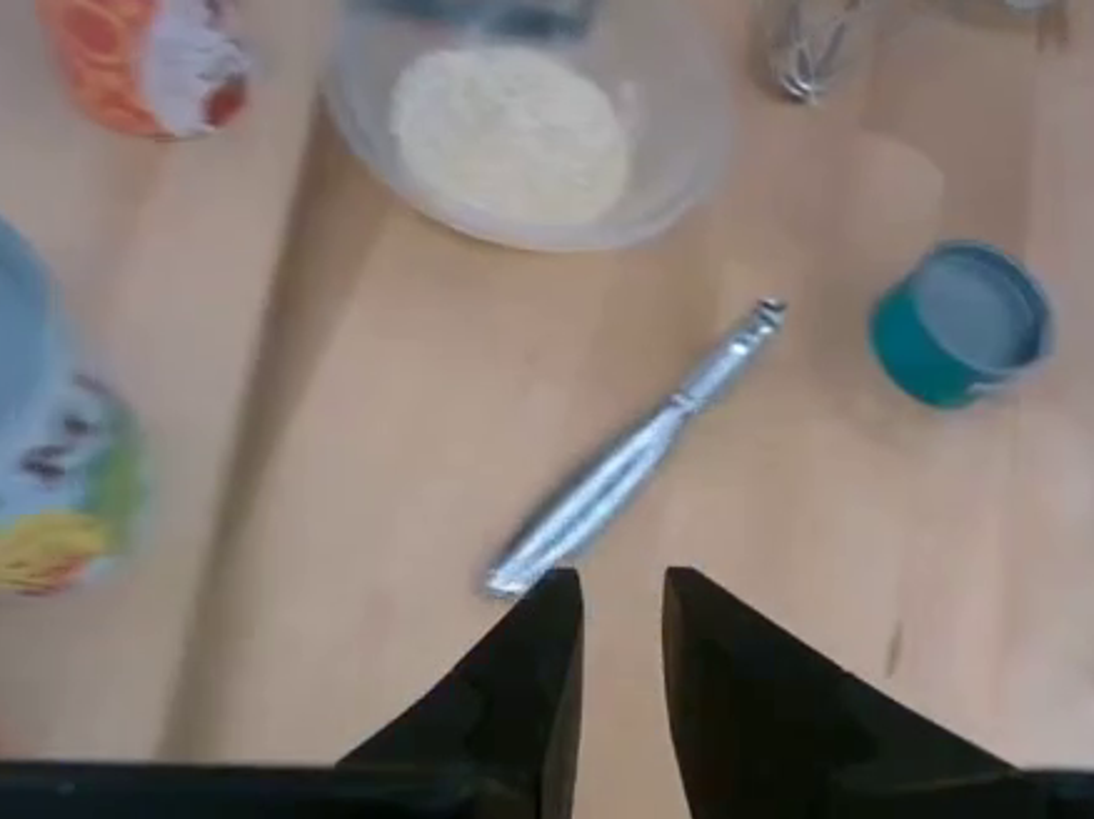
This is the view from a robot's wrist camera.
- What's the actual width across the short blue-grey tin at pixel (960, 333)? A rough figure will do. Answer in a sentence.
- The width of the short blue-grey tin at pixel (960, 333) is 7cm.
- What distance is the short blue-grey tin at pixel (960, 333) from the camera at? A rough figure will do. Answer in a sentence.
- In camera coordinates, the short blue-grey tin at pixel (960, 333) has a depth of 33cm.
